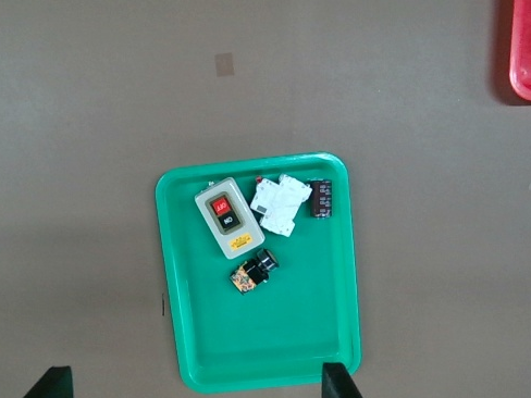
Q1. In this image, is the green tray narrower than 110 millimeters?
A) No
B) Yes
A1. A

